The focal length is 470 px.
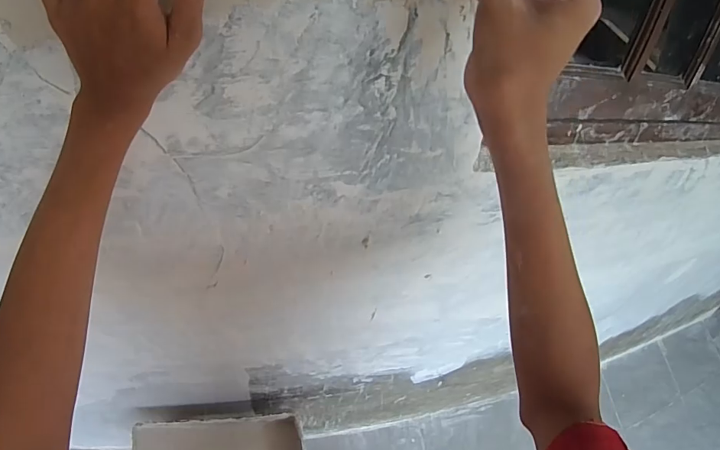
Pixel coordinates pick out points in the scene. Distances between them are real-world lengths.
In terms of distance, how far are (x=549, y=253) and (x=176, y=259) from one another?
0.37m

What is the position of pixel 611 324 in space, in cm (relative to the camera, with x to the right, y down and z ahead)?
(73.7, 30.3, 121.0)

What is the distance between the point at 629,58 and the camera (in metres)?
0.44

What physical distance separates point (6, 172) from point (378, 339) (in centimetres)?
62.5

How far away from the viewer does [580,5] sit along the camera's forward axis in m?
0.20

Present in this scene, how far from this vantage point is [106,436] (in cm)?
111.0

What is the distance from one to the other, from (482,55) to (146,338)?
60.0 cm

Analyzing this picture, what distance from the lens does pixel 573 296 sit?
287 mm

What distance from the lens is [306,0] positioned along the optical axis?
27.9cm

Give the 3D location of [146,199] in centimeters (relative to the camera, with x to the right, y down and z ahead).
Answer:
(-19.2, -2.0, 39.3)

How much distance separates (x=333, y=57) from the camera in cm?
32.1

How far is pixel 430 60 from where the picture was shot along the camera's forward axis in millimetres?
344

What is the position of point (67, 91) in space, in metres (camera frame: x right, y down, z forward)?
(-0.209, -0.093, 0.279)

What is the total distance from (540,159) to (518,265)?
7.8 centimetres

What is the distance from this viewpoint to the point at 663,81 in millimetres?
485

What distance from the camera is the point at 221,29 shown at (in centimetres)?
28.0

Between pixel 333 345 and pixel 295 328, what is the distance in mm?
115
